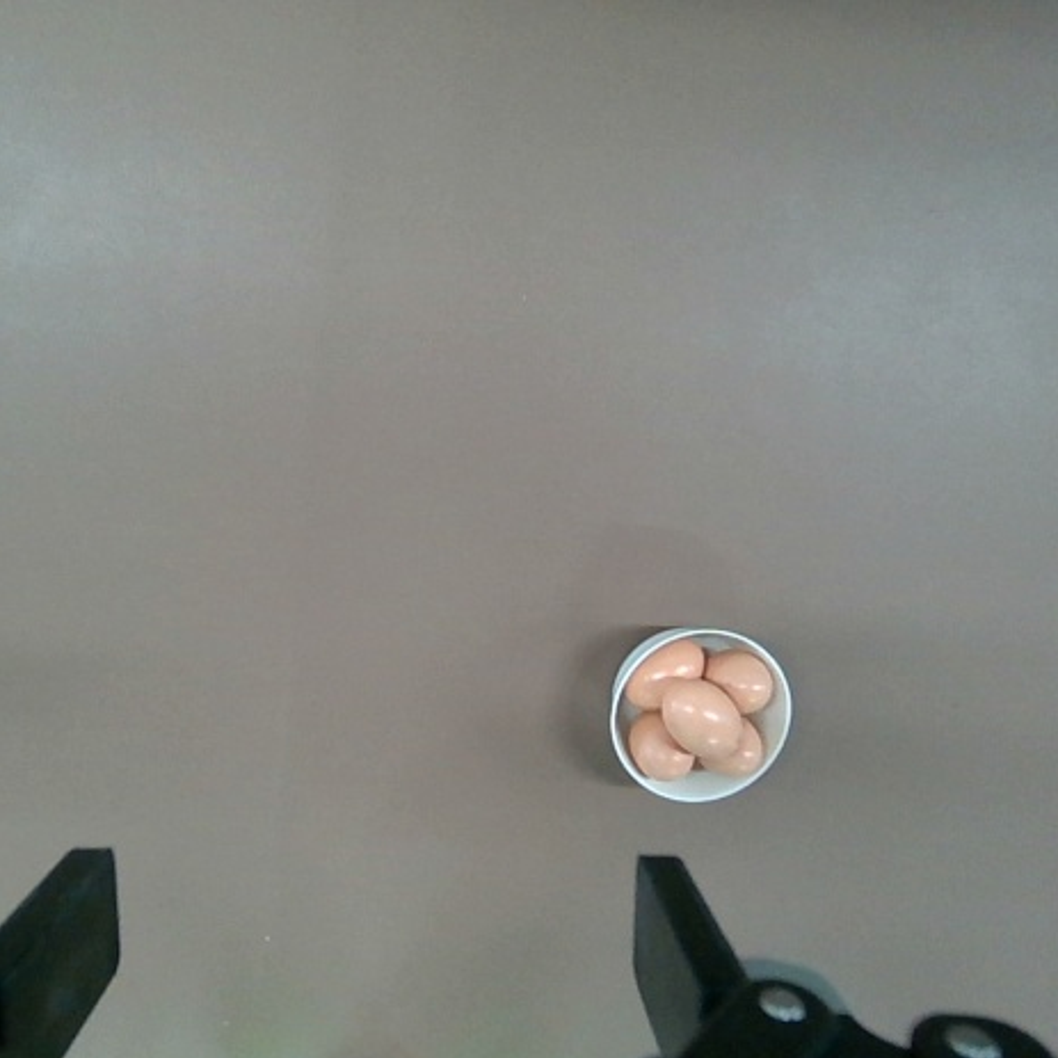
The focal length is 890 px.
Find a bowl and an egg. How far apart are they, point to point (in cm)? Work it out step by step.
Bowl: at (702, 787), depth ~ 58.5 cm
Egg: at (682, 656), depth ~ 57.8 cm
Offset in the image plane ~ 8.9 cm
Depth offset = 58.5 - 57.8 = 0.7 cm
Total distance = sqrt(offset in the image plane**2 + depth offset**2) = sqrt(8.9**2 + 0.7**2) = 8.9 cm
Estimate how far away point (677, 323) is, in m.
0.57
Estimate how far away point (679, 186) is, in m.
0.55
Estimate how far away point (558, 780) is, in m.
0.63
